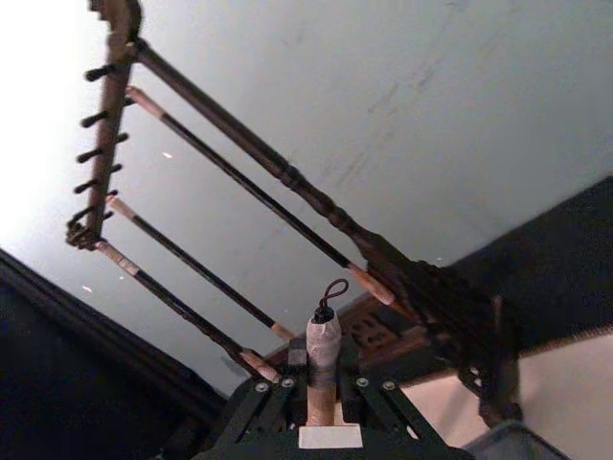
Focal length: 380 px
Guess how far the pale handle at column 324, row 355 is from the lens. 147 millimeters
How far is point column 220, row 103 from me, looking through this camera? 425 millimeters
Is point column 152, row 197 more distant from the camera than 1300 millimeters? (yes/no) No
Can you measure point column 220, row 103 to point column 292, row 286? 297 millimeters
i need the depth for point column 292, row 286 594 millimeters
am i right that point column 301, row 38 is further from camera than point column 469, row 235
(yes/no) No
What's the z-distance of point column 252, row 221 from the camera? 535 millimeters
How far into the scene is point column 477, row 357, counting from the camera? 242 millimeters
